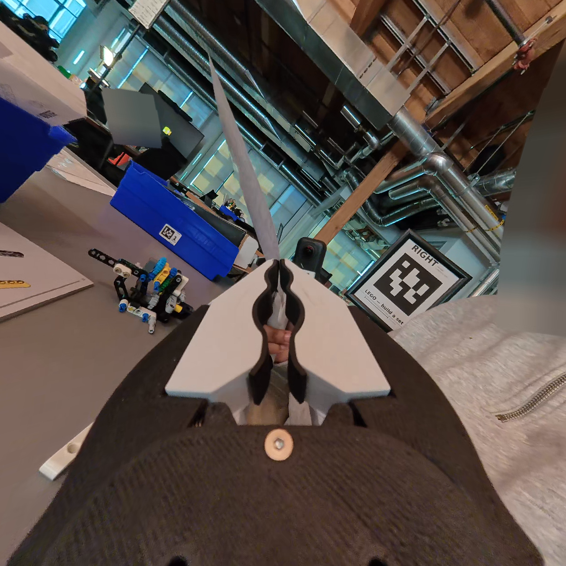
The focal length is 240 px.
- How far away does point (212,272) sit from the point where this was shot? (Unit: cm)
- 55.5 cm.
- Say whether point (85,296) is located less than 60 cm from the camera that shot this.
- Yes.
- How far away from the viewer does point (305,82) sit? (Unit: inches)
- 147.5 in.
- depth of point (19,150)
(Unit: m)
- 0.220 m.
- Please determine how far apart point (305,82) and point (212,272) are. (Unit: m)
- 4.509 m.
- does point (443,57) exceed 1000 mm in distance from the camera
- Yes.
